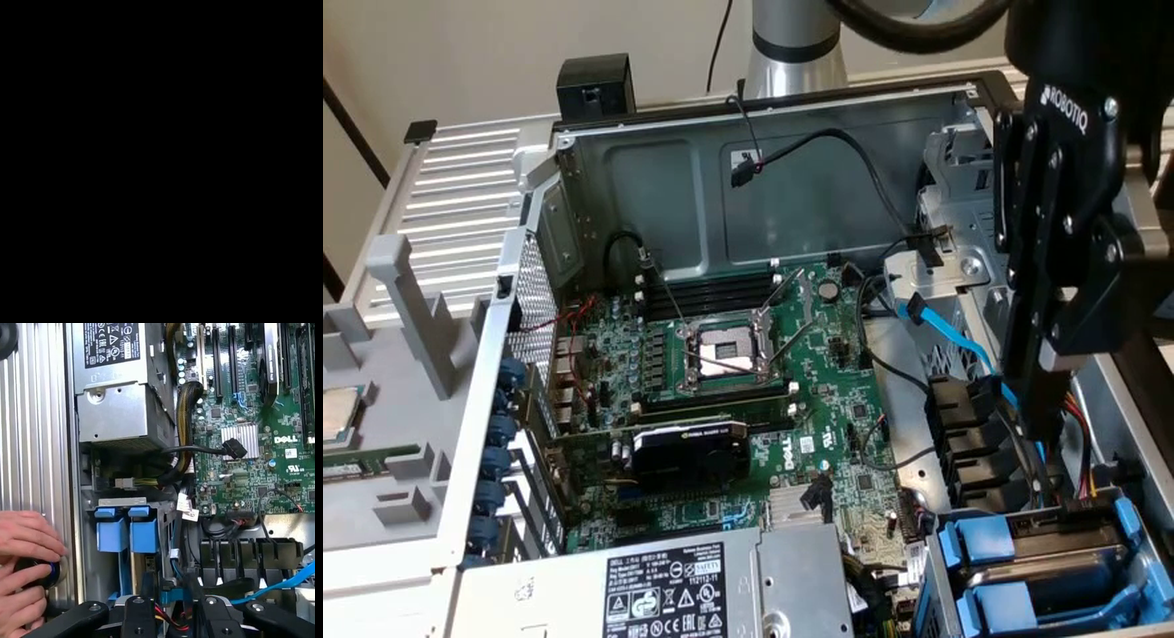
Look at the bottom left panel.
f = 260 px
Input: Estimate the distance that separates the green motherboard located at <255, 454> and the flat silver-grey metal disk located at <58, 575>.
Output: 336 mm.
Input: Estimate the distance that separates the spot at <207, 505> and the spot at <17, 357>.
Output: 411 mm.
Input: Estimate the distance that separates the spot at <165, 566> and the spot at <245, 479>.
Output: 169 mm.
